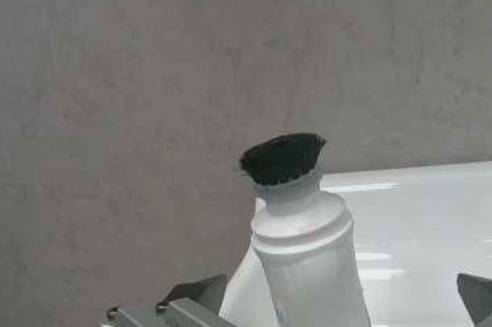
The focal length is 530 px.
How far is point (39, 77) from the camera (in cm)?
40.1
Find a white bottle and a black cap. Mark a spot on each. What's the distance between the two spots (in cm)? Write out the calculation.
White bottle: at (303, 245), depth ≈ 18.6 cm
Black cap: at (282, 158), depth ≈ 18.6 cm
Gap in the image plane ≈ 3.2 cm
Depth gap = 18.6 − 18.6 = 0.0 cm
Distance = √(gap in the image plane² + depth gap²) = √(3.2² + 0.0²) = 3.2 cm
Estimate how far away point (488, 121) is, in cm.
33.7
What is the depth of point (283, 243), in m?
0.187
